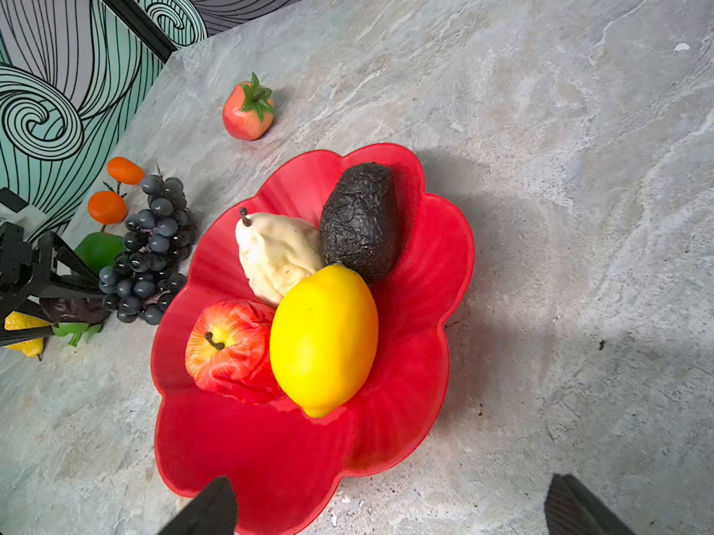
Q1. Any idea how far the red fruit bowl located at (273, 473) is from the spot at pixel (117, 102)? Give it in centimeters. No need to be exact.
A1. Approx. 79 cm.

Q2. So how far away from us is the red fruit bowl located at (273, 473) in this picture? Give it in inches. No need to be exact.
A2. Approx. 9 in.

